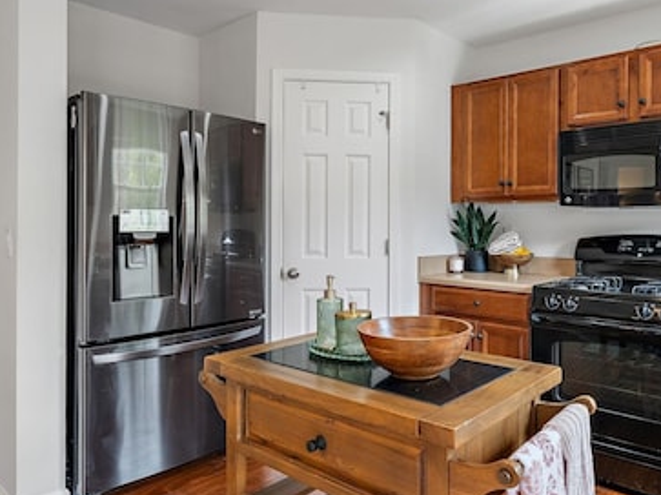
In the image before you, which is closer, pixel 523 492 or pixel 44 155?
pixel 523 492

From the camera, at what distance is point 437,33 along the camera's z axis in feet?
11.0

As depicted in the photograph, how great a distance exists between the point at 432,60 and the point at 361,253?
1.27 metres

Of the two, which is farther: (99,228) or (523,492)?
(99,228)

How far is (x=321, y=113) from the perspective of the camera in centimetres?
321

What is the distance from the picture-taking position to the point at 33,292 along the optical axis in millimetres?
2497

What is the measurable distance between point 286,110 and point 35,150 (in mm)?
1258

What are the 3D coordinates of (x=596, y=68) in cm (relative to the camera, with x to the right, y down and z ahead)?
(140, -95, 270)

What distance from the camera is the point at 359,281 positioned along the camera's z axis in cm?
323

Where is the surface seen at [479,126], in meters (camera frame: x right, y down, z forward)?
(0.93, -0.75, 3.28)

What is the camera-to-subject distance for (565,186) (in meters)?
2.83

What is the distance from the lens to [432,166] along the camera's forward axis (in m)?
3.37

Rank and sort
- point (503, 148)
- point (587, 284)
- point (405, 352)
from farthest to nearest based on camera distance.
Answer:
point (503, 148)
point (587, 284)
point (405, 352)

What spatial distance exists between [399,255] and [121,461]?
1.69 m

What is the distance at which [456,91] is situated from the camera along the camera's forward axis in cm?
340

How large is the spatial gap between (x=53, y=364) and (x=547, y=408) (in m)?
2.10

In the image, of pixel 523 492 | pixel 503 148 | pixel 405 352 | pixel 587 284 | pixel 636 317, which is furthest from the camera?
pixel 503 148

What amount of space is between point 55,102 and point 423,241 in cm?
199

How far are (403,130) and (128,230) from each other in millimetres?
1563

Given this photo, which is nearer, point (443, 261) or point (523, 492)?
point (523, 492)

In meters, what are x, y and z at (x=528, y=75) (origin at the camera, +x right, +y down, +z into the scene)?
(1.14, -0.99, 2.99)

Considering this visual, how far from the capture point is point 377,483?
122cm

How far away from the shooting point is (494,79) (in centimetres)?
318
